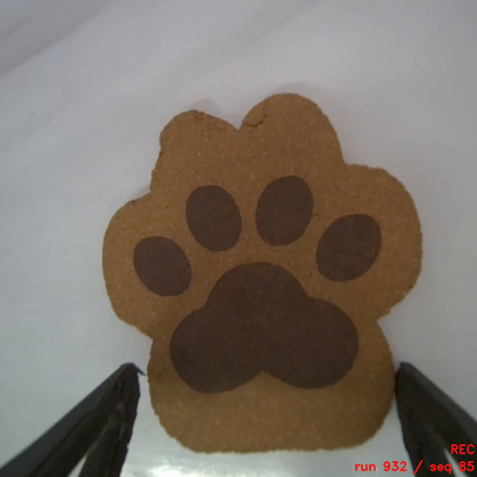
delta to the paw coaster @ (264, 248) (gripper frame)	right: 0.1 inches, up: 1.4 inches, forward: 0.9 inches
